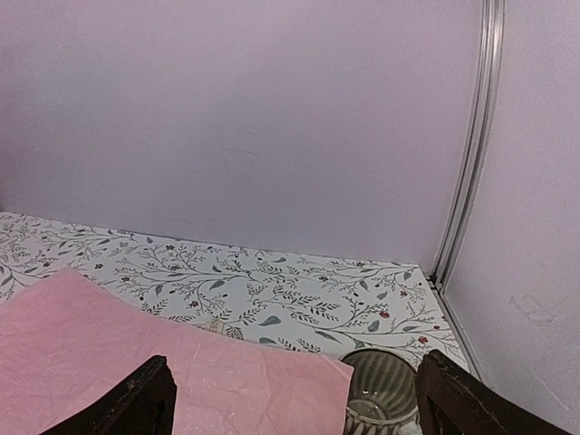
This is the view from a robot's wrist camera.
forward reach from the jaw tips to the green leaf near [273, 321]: 0.251 meters
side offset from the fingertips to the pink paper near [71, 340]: 0.291 meters to the left
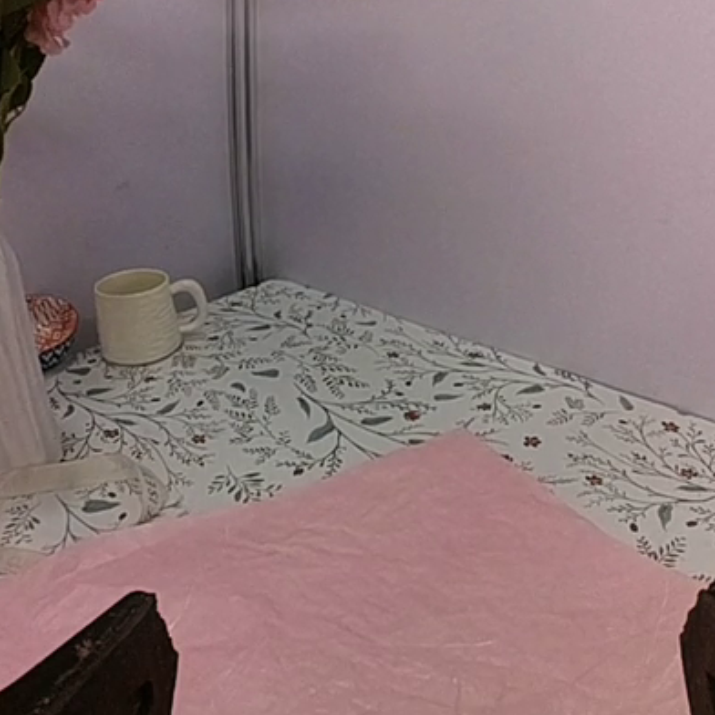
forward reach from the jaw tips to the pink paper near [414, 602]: 0.197 meters
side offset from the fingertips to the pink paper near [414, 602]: 0.004 meters to the left
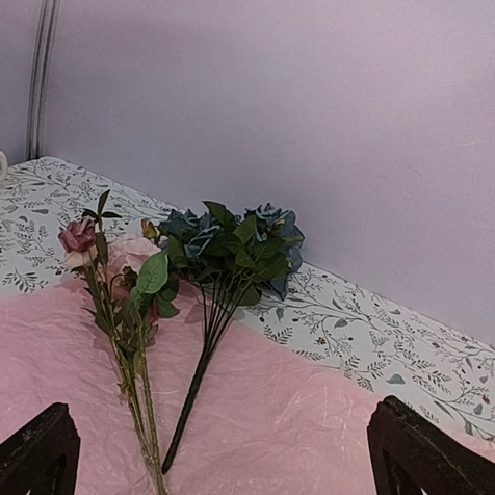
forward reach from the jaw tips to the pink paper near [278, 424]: 0.141 meters
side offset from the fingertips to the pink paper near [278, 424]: 0.056 meters to the right
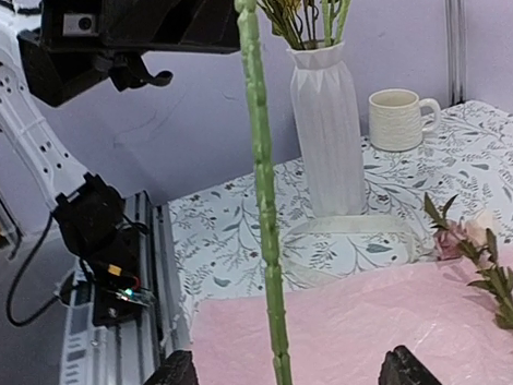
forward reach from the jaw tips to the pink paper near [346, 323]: 0.201 meters
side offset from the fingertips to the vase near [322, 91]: 0.043 meters to the right
